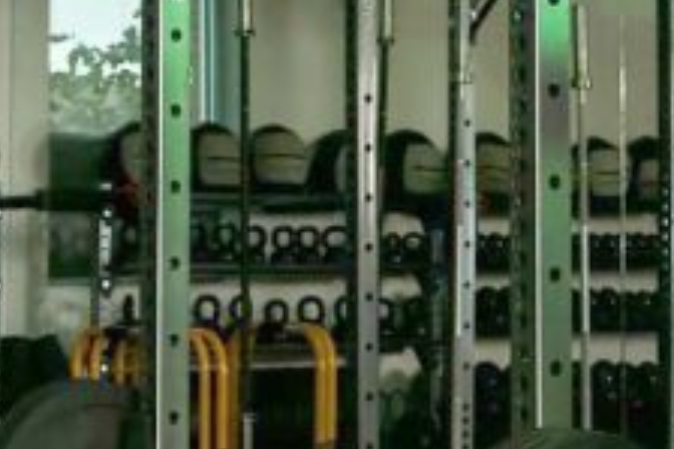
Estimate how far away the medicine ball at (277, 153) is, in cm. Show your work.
Edge pixels: (279, 124), (279, 191)
Physical size: about 25.5 cm
Size in pixels = 191 - 124 = 67 px
Focal length: about 1920 px
Depth = focal length * physical size / size in pixels = 1920 * 25.5 / 67 = 730.7 cm
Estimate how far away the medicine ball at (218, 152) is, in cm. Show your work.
Edge pixels: (215, 122), (215, 191)
Physical size: about 25.9 cm
Size in pixels = 191 - 122 = 69 px
Depth = focal length * physical size / size in pixels = 1920 * 25.9 / 69 = 720.7 cm
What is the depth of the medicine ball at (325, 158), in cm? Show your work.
Edge pixels: (331, 130), (328, 194)
Physical size: about 24.6 cm
Size in pixels = sqrt((331 - 328)^2 + (194 - 130)^2) = 64 px
Depth = focal length * physical size / size in pixels = 1920 * 24.6 / 64 = 738.0 cm
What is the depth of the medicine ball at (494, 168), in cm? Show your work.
Edge pixels: (493, 132), (493, 195)
Physical size: about 22.3 cm
Size in pixels = 195 - 132 = 63 px
Depth = focal length * physical size / size in pixels = 1920 * 22.3 / 63 = 679.6 cm
